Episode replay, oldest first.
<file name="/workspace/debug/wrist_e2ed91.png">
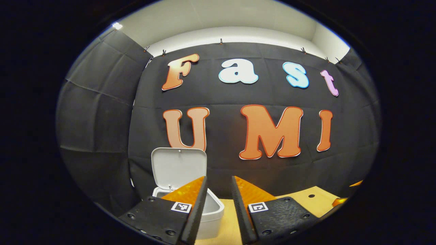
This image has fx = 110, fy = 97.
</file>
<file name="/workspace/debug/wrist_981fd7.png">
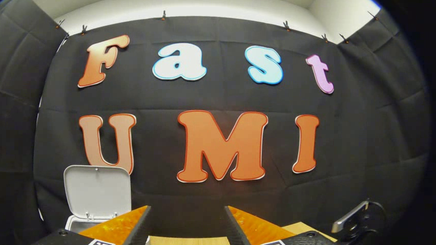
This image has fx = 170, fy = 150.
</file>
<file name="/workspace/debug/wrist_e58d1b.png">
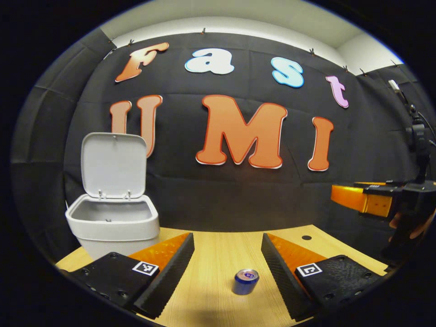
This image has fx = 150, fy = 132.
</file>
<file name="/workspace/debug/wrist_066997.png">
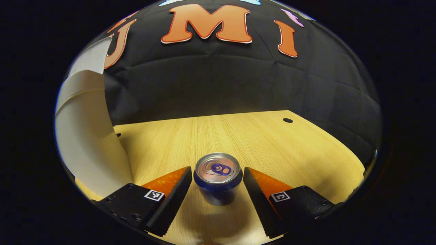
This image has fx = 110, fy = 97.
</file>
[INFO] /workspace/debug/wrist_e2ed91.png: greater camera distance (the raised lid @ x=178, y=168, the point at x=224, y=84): The point at x=224, y=84
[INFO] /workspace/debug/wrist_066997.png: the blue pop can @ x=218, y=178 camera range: 10.4 centimeters
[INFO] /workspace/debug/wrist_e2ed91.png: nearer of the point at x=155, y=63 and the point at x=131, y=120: The point at x=131, y=120
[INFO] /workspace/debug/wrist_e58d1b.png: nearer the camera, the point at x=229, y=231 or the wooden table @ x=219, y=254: The wooden table @ x=219, y=254
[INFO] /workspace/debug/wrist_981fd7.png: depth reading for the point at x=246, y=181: 67.9 centimeters
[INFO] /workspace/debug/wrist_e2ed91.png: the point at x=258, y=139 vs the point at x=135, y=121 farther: The point at x=135, y=121
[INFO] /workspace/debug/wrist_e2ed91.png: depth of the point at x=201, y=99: 65.9 centimeters
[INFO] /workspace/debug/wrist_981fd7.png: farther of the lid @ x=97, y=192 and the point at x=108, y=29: The point at x=108, y=29
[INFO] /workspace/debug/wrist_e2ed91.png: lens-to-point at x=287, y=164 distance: 52.2 centimeters
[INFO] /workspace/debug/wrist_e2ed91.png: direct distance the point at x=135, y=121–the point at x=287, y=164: 112.3 centimeters
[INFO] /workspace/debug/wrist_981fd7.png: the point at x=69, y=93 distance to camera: 61.4 centimeters
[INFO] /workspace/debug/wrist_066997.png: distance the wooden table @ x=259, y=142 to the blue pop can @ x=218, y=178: 27.1 centimeters
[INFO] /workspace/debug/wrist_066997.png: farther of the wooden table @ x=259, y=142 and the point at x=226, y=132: The point at x=226, y=132
